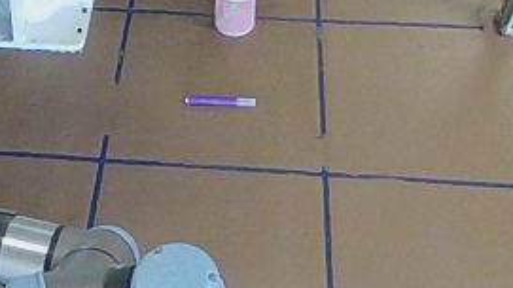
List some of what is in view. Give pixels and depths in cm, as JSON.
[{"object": "purple highlighter pen", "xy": [226, 101], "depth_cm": 132.9}]
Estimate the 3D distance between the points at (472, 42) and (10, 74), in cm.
93.6
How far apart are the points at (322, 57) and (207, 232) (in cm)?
47.6
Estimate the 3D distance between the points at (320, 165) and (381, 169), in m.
0.107
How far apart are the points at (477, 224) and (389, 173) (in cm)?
17.1
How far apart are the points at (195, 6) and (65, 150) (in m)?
0.456
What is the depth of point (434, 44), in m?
1.431
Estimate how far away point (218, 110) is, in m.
1.323
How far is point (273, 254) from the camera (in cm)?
114.7
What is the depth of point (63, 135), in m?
1.286
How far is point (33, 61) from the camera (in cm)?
139.7
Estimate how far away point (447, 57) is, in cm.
140.7
